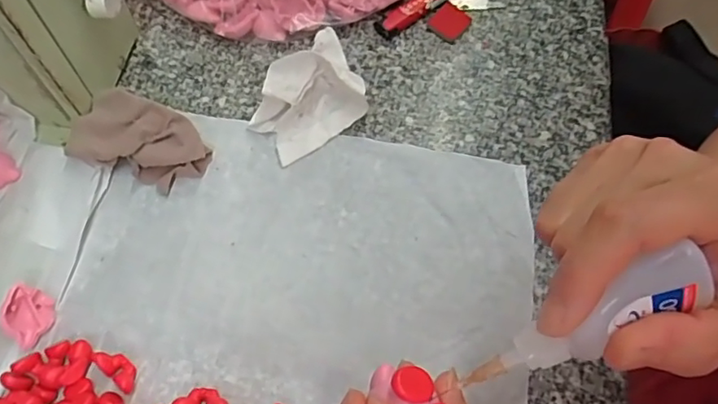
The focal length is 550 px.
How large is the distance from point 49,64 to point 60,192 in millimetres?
85

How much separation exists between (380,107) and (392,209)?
0.090 metres

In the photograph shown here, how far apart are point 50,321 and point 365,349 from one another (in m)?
0.198

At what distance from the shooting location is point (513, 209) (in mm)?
386

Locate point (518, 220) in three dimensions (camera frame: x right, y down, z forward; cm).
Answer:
(11.1, 1.3, 38.1)

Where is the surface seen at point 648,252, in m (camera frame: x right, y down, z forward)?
(0.092, 0.016, 0.173)

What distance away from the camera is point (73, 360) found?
1.055ft

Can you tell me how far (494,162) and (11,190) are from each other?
337 mm

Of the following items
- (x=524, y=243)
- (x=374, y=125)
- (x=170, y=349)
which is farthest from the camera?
(x=374, y=125)

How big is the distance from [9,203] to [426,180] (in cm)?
28.5

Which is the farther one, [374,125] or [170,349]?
[374,125]

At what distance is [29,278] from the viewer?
347 millimetres

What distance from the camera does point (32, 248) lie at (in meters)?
0.354

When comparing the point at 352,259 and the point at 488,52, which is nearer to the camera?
the point at 352,259

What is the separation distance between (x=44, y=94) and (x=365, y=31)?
0.251m

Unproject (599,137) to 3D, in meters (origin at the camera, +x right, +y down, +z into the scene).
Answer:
(0.184, -0.050, 0.417)

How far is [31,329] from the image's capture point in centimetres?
33.4

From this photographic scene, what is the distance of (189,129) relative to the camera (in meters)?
0.384

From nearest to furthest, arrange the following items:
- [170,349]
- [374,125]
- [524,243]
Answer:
[170,349], [524,243], [374,125]

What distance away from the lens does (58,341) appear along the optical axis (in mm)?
334

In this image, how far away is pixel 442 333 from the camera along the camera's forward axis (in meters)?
0.343

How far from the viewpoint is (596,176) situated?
0.209m
